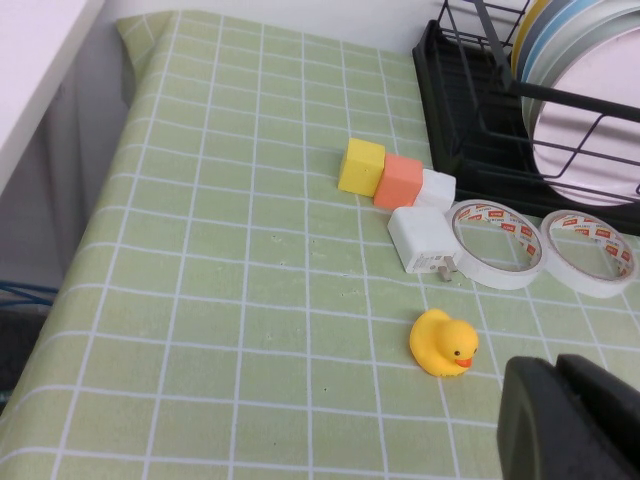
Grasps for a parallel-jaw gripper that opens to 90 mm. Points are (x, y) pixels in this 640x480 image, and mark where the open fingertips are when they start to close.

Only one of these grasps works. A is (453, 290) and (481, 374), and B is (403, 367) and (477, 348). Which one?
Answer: B

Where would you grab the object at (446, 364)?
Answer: [[399, 326], [479, 369]]

